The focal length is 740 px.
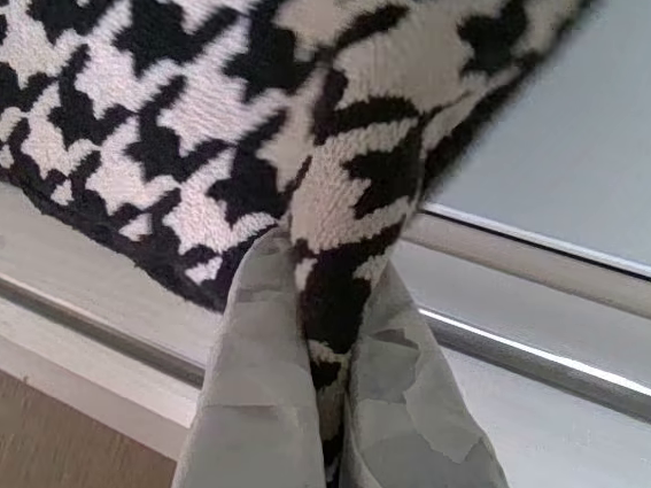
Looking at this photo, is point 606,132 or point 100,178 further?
point 606,132

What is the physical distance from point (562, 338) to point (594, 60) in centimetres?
7.0

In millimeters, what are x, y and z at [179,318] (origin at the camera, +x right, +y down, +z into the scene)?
(-47, 24, 233)

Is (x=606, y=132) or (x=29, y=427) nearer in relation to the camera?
(x=606, y=132)

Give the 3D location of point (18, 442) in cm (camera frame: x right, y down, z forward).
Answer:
(-14.7, 9.5, 33.5)

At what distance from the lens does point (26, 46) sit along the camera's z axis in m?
0.132

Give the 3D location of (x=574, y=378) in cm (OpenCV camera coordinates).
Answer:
(6.3, 3.5, 19.4)

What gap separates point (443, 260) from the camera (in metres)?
0.205

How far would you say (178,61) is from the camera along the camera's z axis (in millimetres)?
116

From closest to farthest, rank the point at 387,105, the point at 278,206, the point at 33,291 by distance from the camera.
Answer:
the point at 387,105 → the point at 278,206 → the point at 33,291

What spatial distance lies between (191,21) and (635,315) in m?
0.134

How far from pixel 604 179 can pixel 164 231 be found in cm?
11.5

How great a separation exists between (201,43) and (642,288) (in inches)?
5.14

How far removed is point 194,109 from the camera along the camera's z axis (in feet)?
0.389

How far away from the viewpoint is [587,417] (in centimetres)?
19.3

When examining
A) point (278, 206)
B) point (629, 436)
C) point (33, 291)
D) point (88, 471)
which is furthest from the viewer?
point (88, 471)

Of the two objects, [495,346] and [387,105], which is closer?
[387,105]

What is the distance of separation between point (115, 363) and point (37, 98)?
0.415 feet

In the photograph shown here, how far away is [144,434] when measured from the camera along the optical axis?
0.789ft

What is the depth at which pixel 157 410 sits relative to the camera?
237 mm

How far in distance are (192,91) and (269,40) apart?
0.017 meters

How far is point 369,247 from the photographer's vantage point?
0.312 feet

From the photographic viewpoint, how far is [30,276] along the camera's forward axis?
0.835 ft
